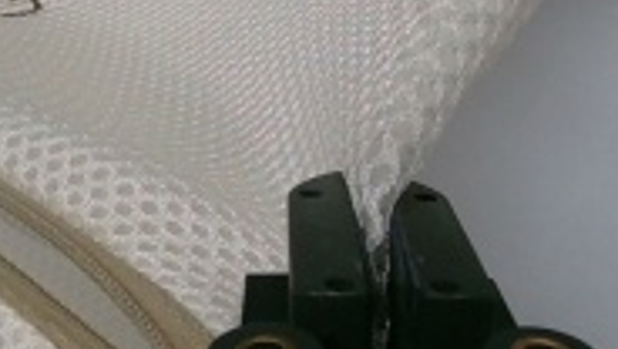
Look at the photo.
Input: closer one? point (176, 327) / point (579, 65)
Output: Between point (176, 327) and point (579, 65), the lens is nearest to point (176, 327).
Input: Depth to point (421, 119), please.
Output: The camera sees point (421, 119) at a depth of 12.2cm.
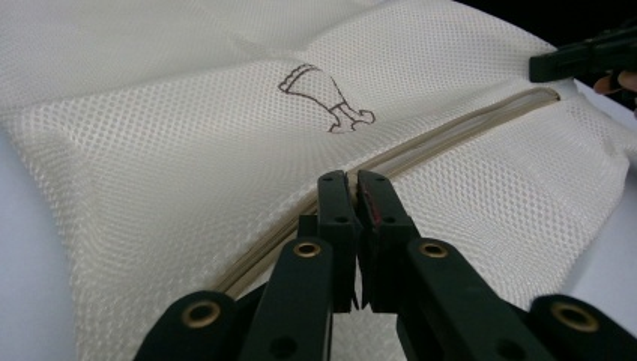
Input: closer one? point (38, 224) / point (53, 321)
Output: Between point (38, 224) and point (53, 321), the lens is nearest to point (53, 321).
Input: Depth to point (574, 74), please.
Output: The camera sees point (574, 74) at a depth of 25.3cm.
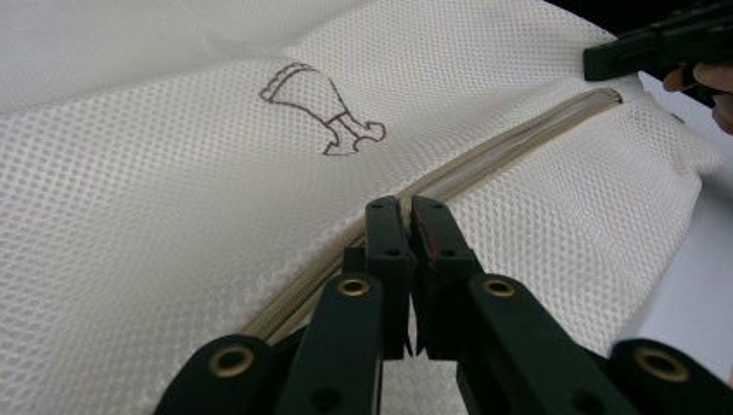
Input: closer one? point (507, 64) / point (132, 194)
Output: Between point (507, 64) and point (132, 194), the lens is nearest to point (132, 194).
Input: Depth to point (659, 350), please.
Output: The camera sees point (659, 350) at a depth of 6.0cm.
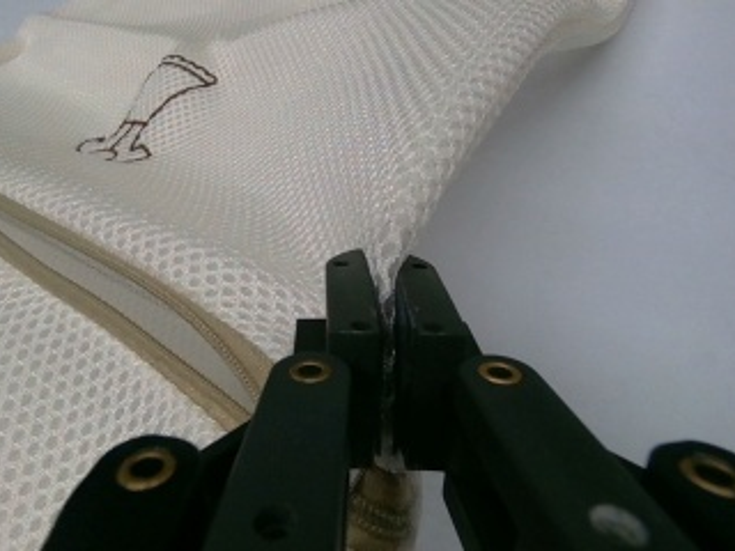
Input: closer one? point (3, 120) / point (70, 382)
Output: Between point (3, 120) and point (70, 382), the lens is nearest to point (70, 382).
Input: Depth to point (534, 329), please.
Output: The camera sees point (534, 329) at a depth of 17.1cm.
